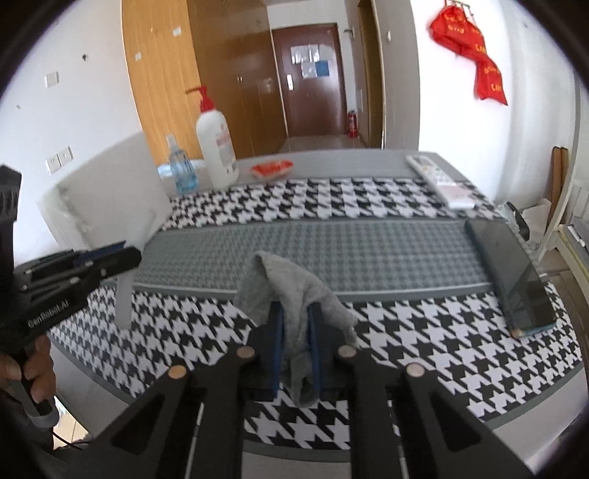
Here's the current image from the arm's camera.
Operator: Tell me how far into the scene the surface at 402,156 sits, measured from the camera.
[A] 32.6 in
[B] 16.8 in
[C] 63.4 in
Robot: B
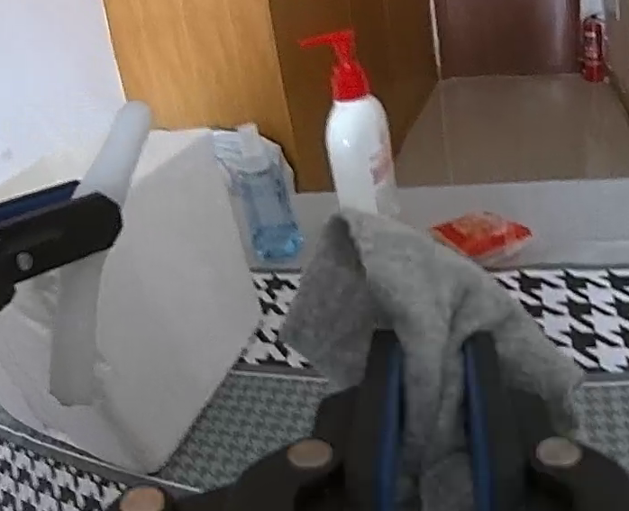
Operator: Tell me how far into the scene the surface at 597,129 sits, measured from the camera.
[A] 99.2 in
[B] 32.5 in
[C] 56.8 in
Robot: A
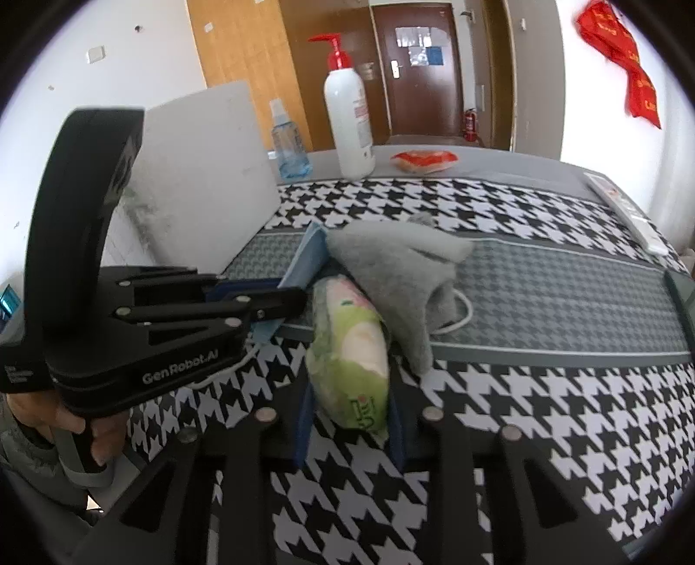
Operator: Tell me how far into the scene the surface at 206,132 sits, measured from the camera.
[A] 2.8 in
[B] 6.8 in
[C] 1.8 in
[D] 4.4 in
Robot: B
